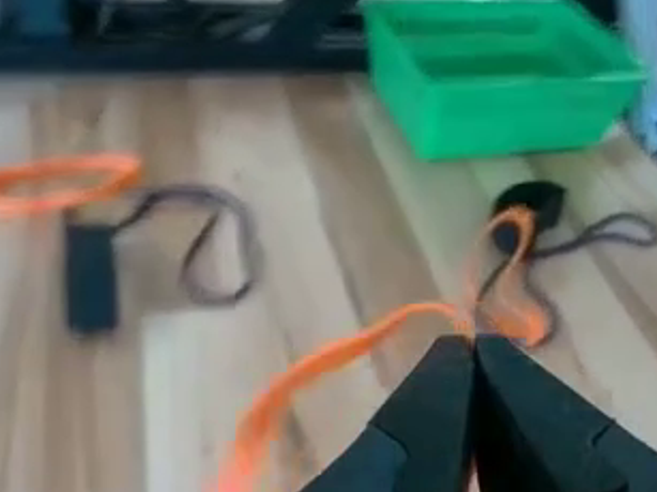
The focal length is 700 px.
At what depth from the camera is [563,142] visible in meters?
0.416

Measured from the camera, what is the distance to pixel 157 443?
254 mm

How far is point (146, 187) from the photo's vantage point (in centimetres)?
36.4

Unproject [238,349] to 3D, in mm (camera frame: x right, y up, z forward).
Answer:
(-35, -42, 288)

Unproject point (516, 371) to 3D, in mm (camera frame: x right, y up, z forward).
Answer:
(25, -16, 88)

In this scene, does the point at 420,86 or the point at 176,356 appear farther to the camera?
the point at 420,86

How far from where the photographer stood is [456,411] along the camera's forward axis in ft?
0.248

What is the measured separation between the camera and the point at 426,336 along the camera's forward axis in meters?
0.301

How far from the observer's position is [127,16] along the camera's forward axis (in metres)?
0.461

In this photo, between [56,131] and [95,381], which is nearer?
[95,381]

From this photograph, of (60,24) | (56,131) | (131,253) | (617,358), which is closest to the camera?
(617,358)

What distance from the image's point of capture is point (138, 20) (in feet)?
1.509

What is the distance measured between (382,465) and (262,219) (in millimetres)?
292

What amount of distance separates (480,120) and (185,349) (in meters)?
0.207

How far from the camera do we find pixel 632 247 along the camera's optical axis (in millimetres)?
358

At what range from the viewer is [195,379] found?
0.905 feet

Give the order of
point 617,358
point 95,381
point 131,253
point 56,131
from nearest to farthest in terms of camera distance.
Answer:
1. point 95,381
2. point 617,358
3. point 131,253
4. point 56,131

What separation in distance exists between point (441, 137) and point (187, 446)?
8.68 inches

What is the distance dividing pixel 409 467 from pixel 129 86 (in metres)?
0.408

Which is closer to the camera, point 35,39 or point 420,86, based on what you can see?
point 420,86

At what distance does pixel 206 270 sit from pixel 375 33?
0.192m

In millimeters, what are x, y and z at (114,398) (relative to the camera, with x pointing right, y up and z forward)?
(-78, -57, 267)

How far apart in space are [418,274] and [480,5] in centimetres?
22.6
